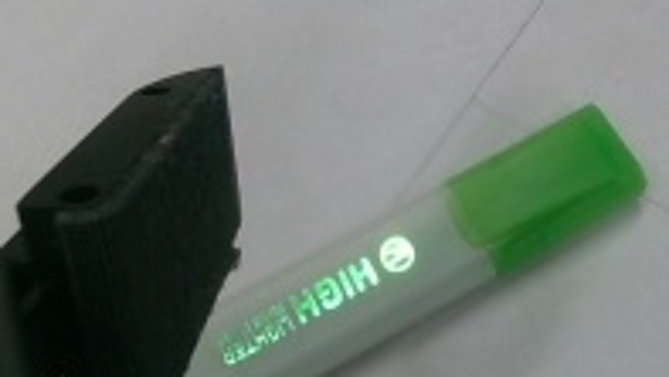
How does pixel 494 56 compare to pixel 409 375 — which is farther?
pixel 494 56

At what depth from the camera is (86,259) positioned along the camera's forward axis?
0.08 m

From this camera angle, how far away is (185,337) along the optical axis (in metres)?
0.10

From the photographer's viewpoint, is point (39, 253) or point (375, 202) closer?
point (39, 253)

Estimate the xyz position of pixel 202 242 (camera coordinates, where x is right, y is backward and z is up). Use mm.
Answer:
(-17, -102, -7)

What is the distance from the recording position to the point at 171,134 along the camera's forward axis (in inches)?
3.70

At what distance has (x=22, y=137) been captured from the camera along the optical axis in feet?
0.69

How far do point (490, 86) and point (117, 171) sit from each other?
4.75 inches

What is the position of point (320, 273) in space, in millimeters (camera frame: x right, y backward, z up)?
(-2, -163, -18)

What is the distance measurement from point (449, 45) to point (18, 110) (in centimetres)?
12.0

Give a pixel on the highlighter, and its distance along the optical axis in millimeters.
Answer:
[422, 276], 158 millimeters

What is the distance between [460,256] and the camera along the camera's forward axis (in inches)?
6.21

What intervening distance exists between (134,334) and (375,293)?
81 millimetres

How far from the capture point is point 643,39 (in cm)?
18.0

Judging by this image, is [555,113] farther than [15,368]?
Yes

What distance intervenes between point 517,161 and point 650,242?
0.04m

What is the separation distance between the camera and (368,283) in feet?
0.52

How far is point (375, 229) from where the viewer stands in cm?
16.4
